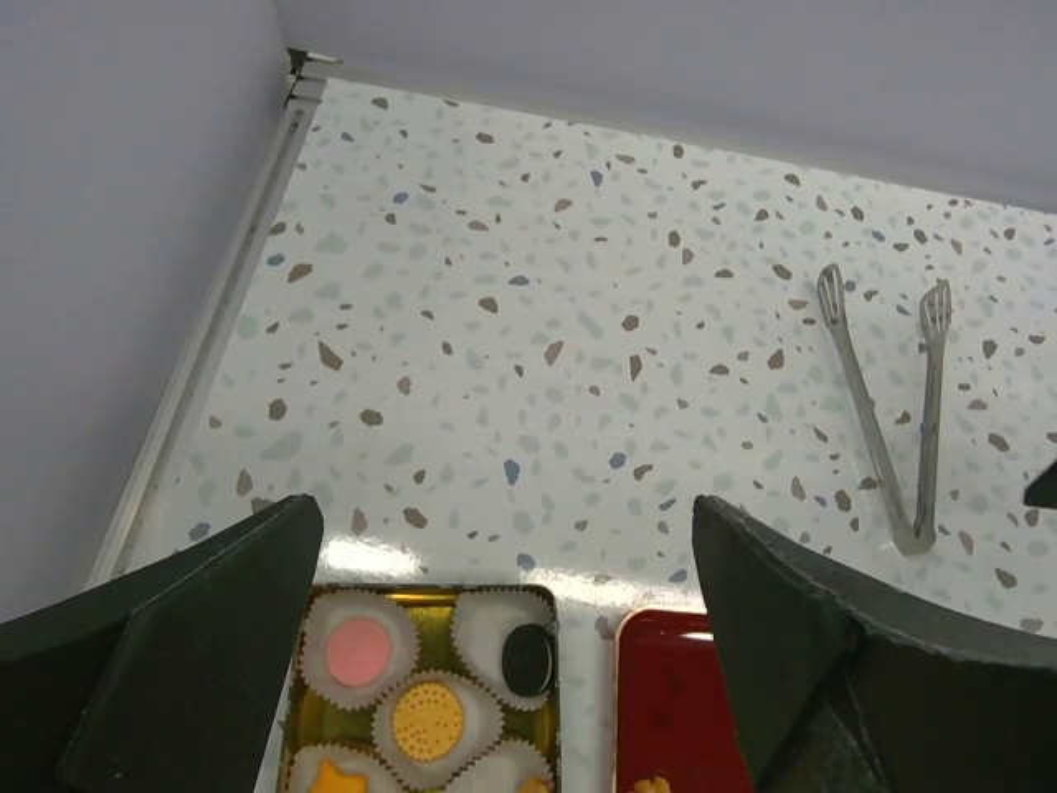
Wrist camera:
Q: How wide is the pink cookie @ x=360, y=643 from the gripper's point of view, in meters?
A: 0.044 meters
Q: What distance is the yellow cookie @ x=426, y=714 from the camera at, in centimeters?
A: 42.4 centimeters
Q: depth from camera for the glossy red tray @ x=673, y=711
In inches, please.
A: 18.2 inches
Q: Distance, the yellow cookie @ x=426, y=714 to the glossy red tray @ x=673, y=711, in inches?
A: 6.9 inches
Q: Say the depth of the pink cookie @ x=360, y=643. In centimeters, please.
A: 43.2 centimeters
